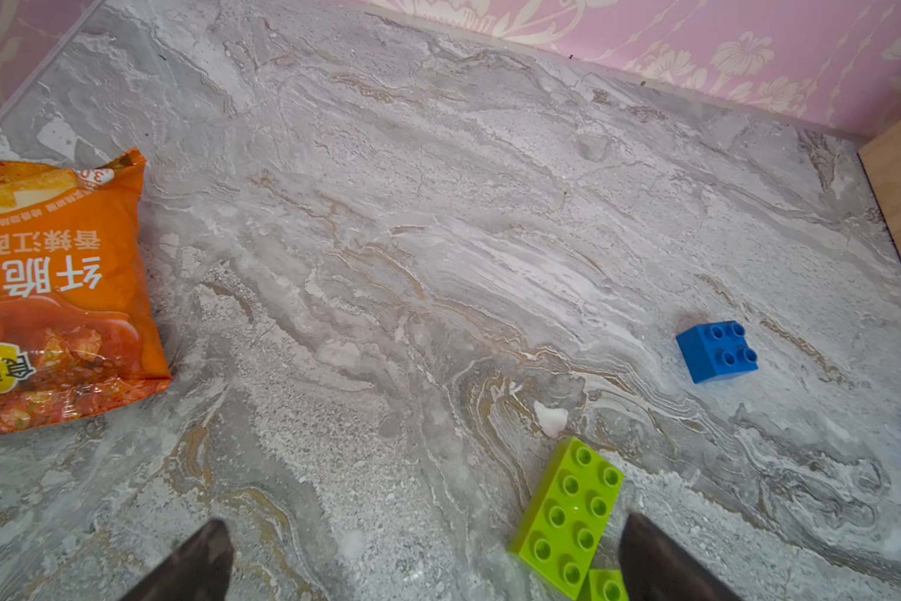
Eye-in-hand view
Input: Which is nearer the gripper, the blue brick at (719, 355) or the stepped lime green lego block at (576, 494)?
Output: The stepped lime green lego block.
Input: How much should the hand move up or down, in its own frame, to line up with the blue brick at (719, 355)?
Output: Down 4.7 cm.
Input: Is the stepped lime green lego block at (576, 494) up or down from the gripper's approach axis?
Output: Down.
